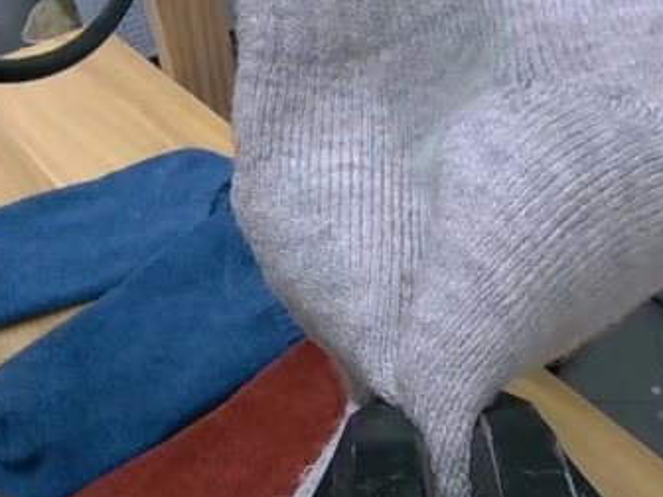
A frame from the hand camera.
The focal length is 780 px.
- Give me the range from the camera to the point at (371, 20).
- 10.7 centimetres
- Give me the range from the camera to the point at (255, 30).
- 10.7 centimetres
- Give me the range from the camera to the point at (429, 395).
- 8.3 centimetres
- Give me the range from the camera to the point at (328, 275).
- 10.0 centimetres
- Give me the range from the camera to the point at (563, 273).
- 8.5 centimetres
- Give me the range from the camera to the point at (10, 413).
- 29.0 centimetres
